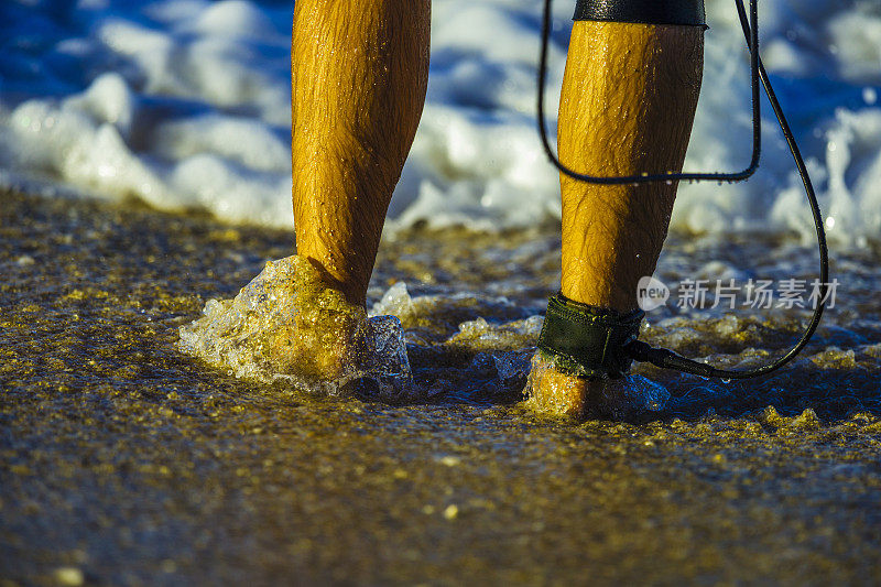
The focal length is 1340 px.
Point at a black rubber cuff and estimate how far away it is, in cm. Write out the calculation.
Location: (588, 338)
Endpoints: (542, 327), (631, 359)
Size in pixels = √((631 - 542)² + (359 - 327)²) = 95 px
Physical size ≈ 9.0 cm
Distance = focal length × physical size / size in pixels = 1340 × 9.0 / 95 = 126.9 cm
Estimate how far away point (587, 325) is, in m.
1.27
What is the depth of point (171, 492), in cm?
106.4
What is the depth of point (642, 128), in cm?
124.5
